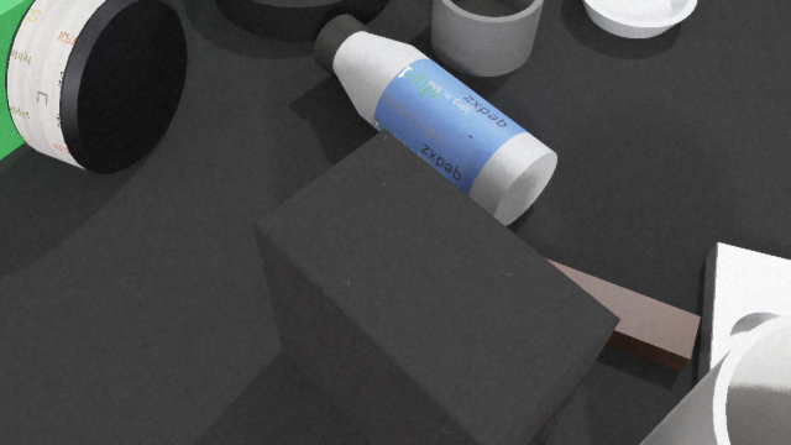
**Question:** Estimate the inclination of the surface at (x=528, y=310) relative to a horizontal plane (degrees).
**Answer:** About 0°

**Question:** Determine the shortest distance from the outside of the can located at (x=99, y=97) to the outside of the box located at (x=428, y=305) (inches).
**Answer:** About 4.3 in

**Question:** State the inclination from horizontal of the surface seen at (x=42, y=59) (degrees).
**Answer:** About 38°

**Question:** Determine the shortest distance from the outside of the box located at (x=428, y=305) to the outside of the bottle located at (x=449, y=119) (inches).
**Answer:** About 1.7 in

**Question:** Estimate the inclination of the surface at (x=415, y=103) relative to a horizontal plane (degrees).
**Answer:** About 33°

